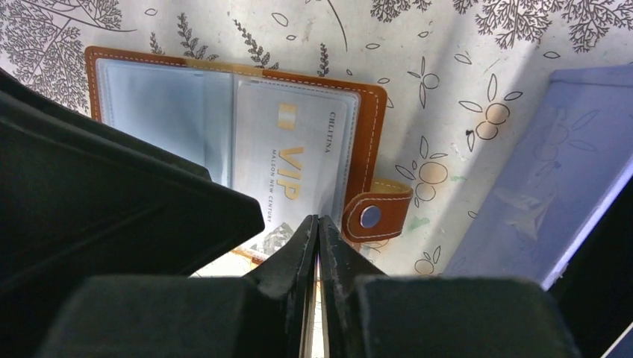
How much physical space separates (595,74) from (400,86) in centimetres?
6.7

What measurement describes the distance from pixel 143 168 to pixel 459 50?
12.7 cm

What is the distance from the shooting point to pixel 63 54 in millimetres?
177

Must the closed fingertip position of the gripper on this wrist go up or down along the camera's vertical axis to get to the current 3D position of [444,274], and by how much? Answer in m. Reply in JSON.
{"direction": "down", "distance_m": 0.029}

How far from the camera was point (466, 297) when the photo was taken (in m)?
0.032

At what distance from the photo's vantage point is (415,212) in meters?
0.160

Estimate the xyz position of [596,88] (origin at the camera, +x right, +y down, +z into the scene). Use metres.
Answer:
(0.082, -0.028, 0.094)

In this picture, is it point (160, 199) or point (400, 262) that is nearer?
point (160, 199)

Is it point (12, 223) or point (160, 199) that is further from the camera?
point (160, 199)

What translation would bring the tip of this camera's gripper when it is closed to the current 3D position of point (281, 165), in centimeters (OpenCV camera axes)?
(-1.7, -2.7, 0.3)

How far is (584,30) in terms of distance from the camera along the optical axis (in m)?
0.122

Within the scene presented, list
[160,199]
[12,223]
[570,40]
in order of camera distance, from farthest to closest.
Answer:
[570,40]
[160,199]
[12,223]

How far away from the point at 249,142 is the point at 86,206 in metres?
0.084

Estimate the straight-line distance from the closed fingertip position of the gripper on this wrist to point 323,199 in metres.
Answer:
0.011

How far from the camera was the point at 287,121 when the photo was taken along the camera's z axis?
14.4 cm

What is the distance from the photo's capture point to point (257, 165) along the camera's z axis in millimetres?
156

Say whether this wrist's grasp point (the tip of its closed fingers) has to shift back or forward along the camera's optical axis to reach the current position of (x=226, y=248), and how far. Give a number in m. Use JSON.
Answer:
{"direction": "back", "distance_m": 0.043}

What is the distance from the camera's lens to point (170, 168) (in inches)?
3.53

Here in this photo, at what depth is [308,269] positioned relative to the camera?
3.38 inches

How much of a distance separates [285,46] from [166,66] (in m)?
0.061

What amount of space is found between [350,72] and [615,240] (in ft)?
0.406

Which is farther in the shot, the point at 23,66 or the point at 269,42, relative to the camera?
the point at 23,66

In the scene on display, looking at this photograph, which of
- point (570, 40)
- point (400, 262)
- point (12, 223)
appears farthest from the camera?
point (400, 262)

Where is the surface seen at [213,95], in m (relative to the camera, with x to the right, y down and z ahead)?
(-0.050, -0.041, 0.152)

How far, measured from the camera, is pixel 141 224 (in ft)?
0.285

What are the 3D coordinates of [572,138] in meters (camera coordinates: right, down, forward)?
(0.077, -0.013, 0.097)
